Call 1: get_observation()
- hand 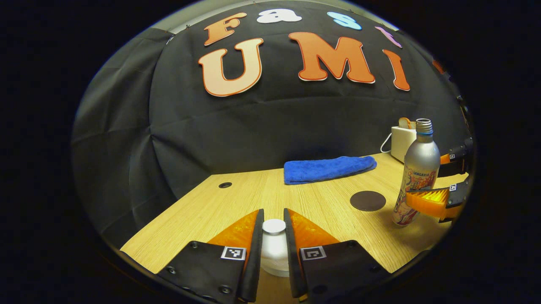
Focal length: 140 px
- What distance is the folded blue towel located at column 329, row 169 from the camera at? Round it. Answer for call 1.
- 46 centimeters.
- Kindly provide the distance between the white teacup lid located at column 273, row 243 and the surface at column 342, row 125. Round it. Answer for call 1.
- 56 centimeters.
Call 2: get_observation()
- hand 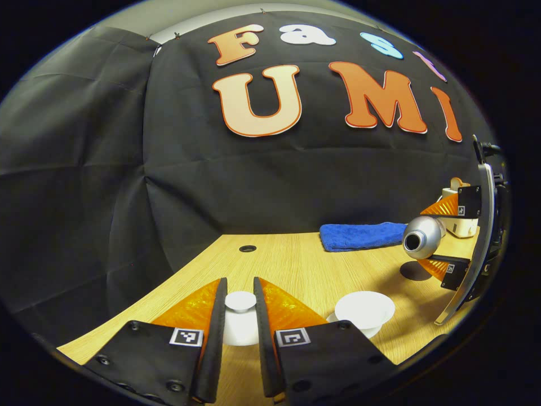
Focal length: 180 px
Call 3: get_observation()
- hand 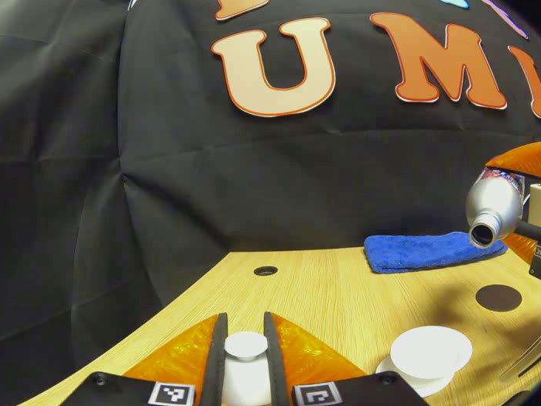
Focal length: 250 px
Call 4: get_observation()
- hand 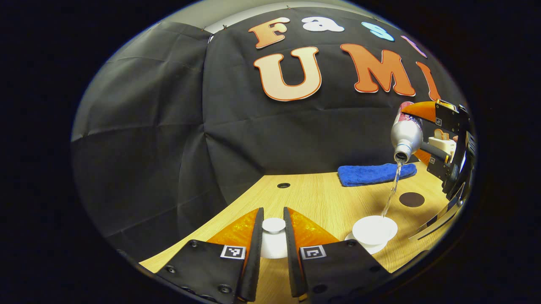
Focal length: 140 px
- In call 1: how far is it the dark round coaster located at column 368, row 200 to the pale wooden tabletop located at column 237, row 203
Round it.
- 37 centimeters.
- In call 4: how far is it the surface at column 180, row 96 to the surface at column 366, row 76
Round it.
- 85 centimeters.
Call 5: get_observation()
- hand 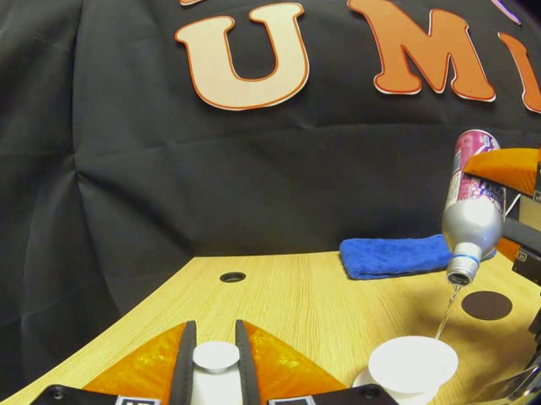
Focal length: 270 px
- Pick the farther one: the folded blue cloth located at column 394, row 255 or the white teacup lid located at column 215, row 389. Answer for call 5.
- The folded blue cloth.
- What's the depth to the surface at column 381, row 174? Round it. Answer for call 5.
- 58 centimeters.
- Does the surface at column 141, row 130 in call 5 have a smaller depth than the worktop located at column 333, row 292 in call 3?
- Nope.
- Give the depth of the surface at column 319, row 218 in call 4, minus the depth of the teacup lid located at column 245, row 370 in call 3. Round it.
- 21 centimeters.
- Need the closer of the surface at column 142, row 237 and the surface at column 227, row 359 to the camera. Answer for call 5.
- The surface at column 227, row 359.
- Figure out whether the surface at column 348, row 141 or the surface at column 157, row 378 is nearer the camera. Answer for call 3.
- The surface at column 157, row 378.
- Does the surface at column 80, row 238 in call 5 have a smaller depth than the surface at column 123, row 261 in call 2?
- Nope.
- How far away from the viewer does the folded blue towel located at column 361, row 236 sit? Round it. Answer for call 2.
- 53 centimeters.
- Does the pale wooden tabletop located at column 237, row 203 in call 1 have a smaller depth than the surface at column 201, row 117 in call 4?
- Yep.
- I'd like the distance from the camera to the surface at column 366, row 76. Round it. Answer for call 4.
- 38 centimeters.
